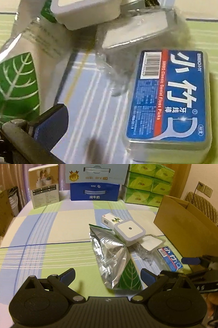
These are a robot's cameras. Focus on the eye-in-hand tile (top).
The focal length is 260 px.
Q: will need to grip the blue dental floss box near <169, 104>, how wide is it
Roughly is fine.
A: Best guess: 5 centimeters.
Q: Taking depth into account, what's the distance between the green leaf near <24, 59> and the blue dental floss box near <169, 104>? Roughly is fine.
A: That's roughly 12 centimeters.
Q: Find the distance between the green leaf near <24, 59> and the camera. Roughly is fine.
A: Somewhere near 19 centimeters.
